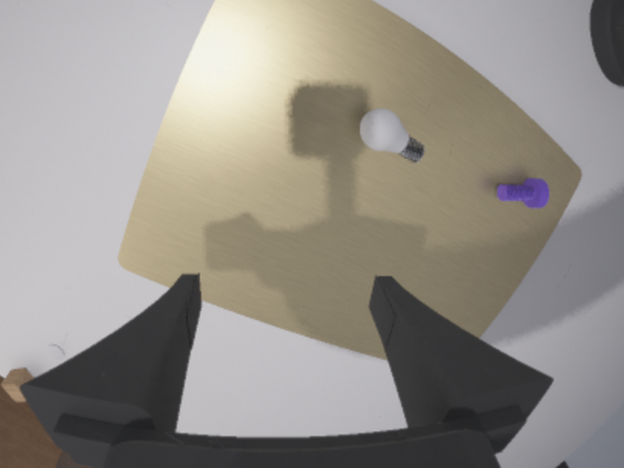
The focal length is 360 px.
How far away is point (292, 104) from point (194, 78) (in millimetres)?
60

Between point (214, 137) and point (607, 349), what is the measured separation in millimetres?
596

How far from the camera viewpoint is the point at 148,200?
0.694 ft

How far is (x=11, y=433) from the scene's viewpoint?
1185 millimetres

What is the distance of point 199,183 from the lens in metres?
0.213

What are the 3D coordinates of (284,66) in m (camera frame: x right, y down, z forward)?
(-0.014, -0.097, 0.191)

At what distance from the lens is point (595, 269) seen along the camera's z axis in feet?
1.020

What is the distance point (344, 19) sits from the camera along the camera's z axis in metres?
0.184

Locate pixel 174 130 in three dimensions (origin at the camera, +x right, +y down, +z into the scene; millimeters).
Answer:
(-82, -63, 196)

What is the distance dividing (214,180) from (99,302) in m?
0.138

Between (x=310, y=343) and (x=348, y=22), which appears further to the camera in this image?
(x=310, y=343)

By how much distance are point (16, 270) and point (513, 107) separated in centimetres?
40.6

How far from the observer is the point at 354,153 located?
220 millimetres

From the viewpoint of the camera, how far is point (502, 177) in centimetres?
24.3

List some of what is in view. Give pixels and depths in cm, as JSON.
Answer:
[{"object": "bolt", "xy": [525, 192], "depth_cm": 23.3}, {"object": "block", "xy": [14, 383], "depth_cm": 23.6}, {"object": "bulb", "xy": [389, 134], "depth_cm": 19.2}]

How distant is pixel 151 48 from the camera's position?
6.88 inches
